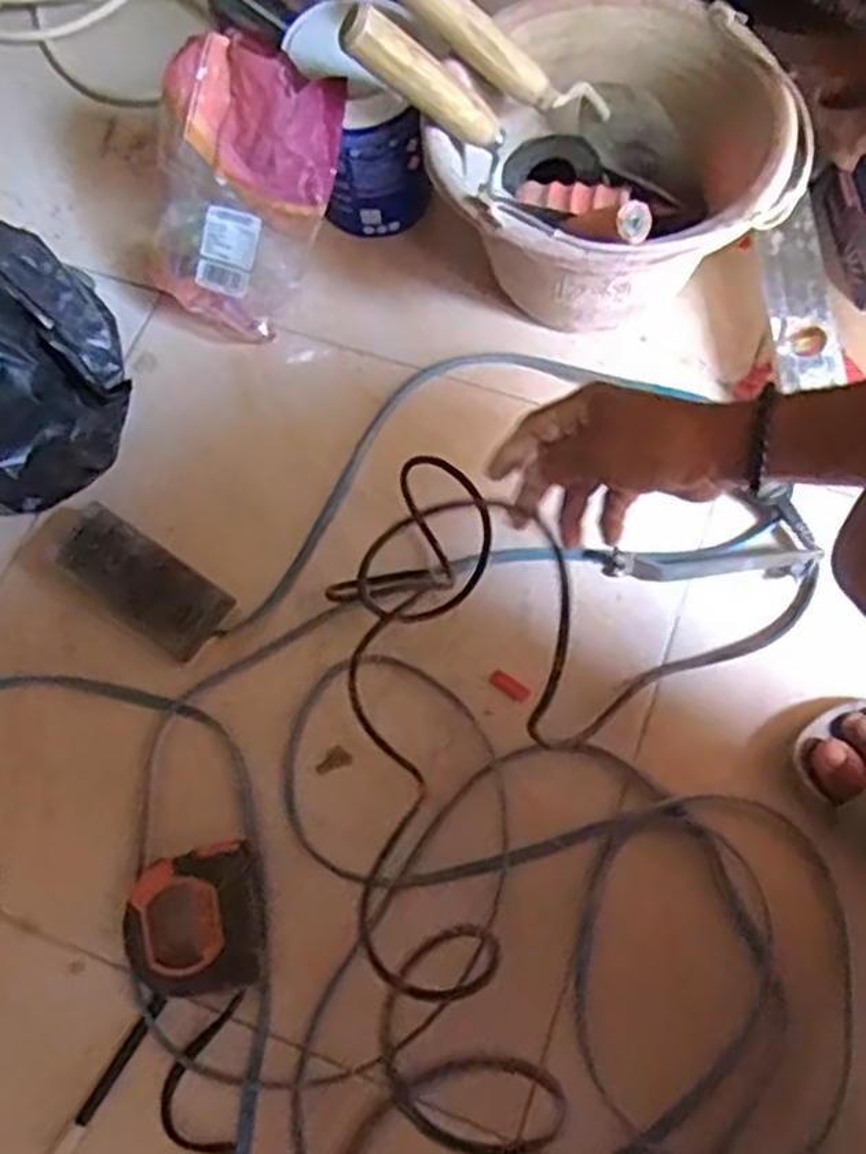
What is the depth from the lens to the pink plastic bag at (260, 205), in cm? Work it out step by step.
Edges: (260, 47), (221, 333)
Real size across the view ~ 22.6 cm
Size in the image = sqrt((260 - 221)**2 + (333 - 47)**2) = 289 px
Focal length ~ 910 px
Depth = focal length * real size / size in the image = 910 * 22.6 / 289 = 71.2 cm
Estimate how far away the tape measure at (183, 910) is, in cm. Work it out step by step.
Edges: (191, 850), (191, 998)
Real size across the view ~ 9.5 cm
Size in the image = 998 - 850 = 148 px
Depth = focal length * real size / size in the image = 910 * 9.5 / 148 = 58.4 cm
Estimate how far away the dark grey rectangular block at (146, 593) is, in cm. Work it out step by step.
Edges: (67, 531), (213, 636)
Real size across the view ~ 13.2 cm
Size in the image = sqrt((213 - 67)**2 + (636 - 531)**2) = 180 px
Depth = focal length * real size / size in the image = 910 * 13.2 / 180 = 66.7 cm
